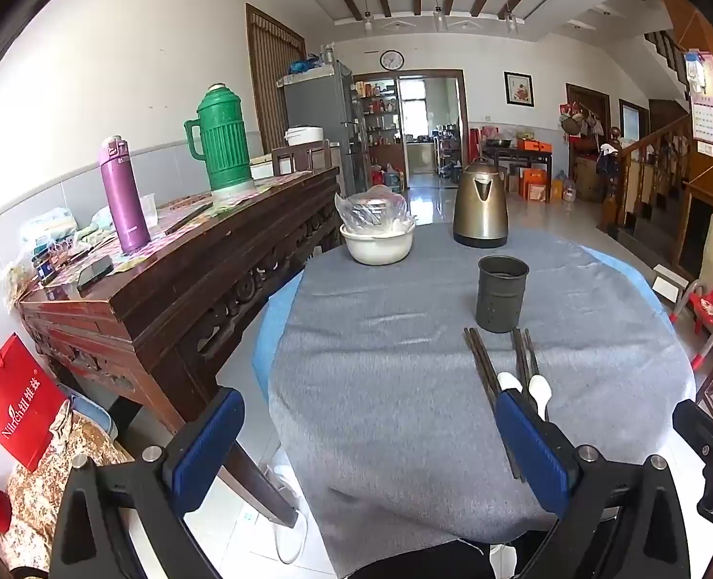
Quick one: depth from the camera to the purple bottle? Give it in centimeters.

31.4

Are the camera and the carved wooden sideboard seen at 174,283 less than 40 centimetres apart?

yes

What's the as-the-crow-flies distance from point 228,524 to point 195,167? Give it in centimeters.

191.7

